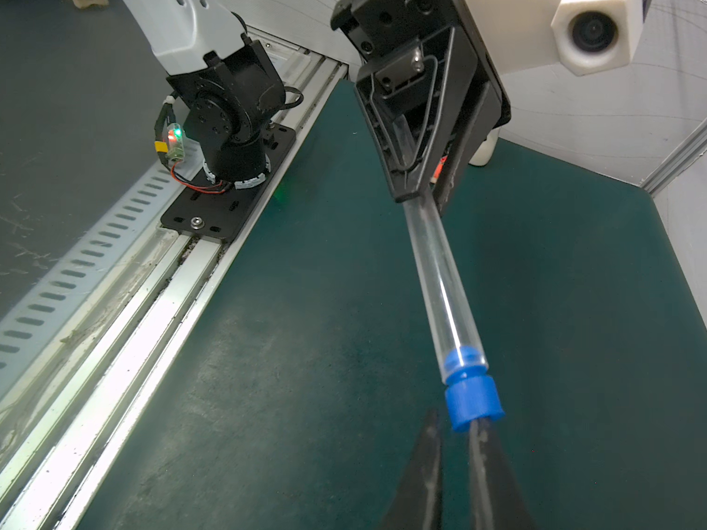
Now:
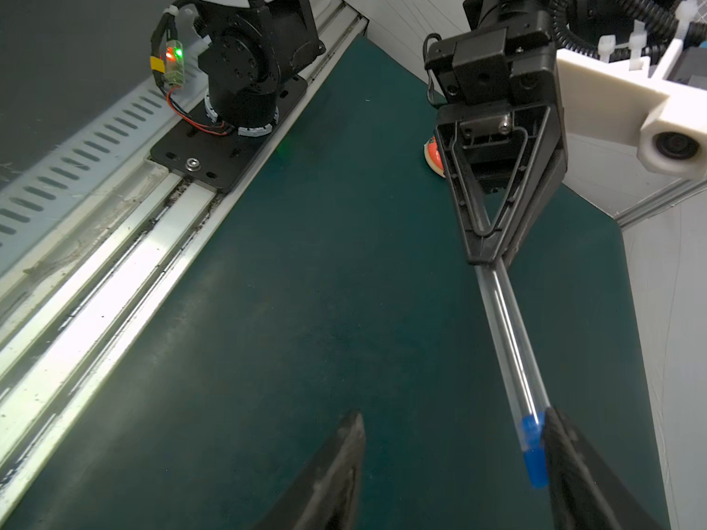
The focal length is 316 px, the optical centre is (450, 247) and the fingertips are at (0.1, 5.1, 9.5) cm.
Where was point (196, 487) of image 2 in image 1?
[223, 523]
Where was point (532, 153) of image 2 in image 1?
[443, 77]
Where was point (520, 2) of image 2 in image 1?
out of view
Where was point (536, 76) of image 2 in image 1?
out of view
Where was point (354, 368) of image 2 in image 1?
[369, 384]
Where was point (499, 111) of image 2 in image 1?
[408, 49]
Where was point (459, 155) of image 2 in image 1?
[380, 106]
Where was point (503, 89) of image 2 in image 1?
[409, 26]
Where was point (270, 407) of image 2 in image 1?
[288, 435]
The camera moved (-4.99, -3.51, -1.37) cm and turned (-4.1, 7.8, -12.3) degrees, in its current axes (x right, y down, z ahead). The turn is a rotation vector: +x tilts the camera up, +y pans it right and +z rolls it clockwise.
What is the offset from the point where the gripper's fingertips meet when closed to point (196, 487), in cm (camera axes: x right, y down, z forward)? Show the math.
Same point in image 1: (223, 523)
Lens distortion: small
Corrected for the turn = (223, 523) rotated by (4.1, -7.8, 12.3) degrees = (108, 455)
Shift in x = 108 − 196 = -88 px
Pixels from centre = 108 − 450 = -342 px
Depth = (focal length × move right − pixels from centre × move ahead) / shift = (316 × (-4.99) − (-342) × (-1.37)) / (-88) = (-1576.84 − 468.54) / (-88) = -2045.38 / (-88) = 23.2 cm
Right of the camera ≈ -18.8 cm
Down from the camera ≈ 16.5 cm
From the fingertips = (right, down, depth) − fingertips = (-18.8, 16.5, 23.2) − (0.1, 5.1, 9.5) = (-18.9, 11.4, 13.7) cm
Is that point where the fingertips would close? no
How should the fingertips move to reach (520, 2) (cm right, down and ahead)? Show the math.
Same point in image 1: out of view, so can't triangulate
Estimated depth ≈ 18.4 cm
Right of the camera ≈ 4.0 cm
Down from the camera ≈ -13.4 cm
From the fingertips = (right, down, depth) − fingertips = (4.0, -13.4, 18.4) − (0.1, 5.1, 9.5) = (3.9, -18.5, 8.9) cm
Is that point where the fingertips would close? no
